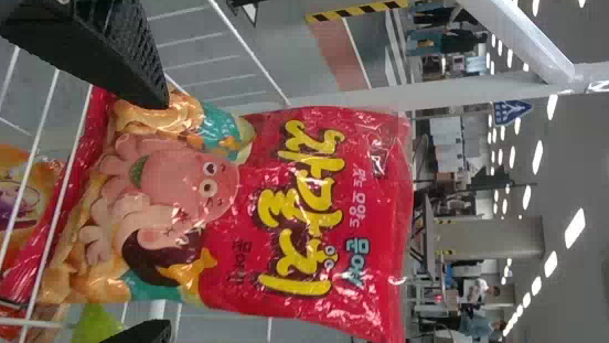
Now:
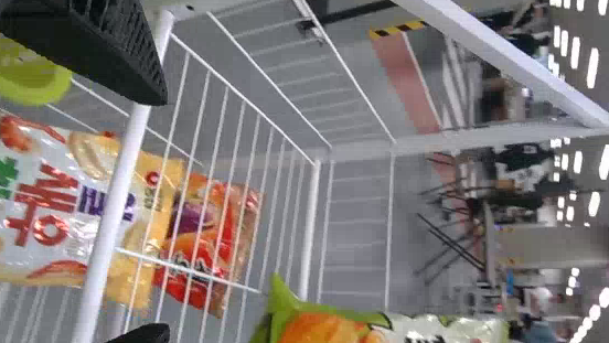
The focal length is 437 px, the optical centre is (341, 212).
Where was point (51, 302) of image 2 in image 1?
out of view
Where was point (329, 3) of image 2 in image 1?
out of view
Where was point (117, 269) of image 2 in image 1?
out of view
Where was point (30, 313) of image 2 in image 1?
out of view
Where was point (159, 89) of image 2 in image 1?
on the gripper
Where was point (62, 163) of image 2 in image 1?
out of view
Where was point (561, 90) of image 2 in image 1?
[514, 20]
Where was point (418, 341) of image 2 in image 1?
out of view
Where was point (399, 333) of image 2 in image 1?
out of view
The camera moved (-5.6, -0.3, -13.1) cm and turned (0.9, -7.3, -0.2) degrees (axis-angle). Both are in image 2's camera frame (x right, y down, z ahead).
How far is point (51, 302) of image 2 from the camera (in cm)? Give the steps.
Match in image 1: out of view, so can't triangulate
Estimated depth ≈ 50.2 cm
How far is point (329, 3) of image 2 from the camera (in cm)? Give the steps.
Match in image 1: out of view, so can't triangulate
Estimated depth ≈ 282.1 cm
